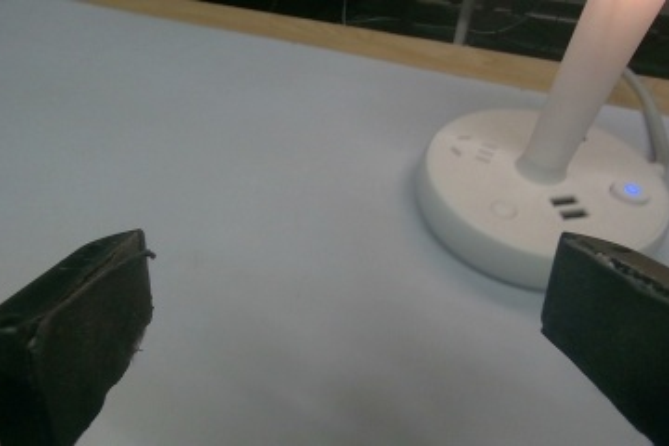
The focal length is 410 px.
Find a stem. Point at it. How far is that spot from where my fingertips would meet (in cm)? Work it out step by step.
Where the fingertips would meet: pixel (336, 246), depth: about 11.2 cm
Stem: pixel (580, 84), depth: about 16.3 cm
Forward = object depth - fingertip depth = 16.3 - 11.2 = 5.1 cm
Right of the fingertips: about 10.4 cm
Down from the fingertips: about -6.3 cm
Straight-line distance = sqrt(forward^2 + right^2 + down^2) = sqrt(5.1^2 + 10.4^2 + (-6.3)^2) = 13.2 cm
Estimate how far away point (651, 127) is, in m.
0.27
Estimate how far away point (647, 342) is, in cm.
6.6
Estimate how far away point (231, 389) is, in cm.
16.9
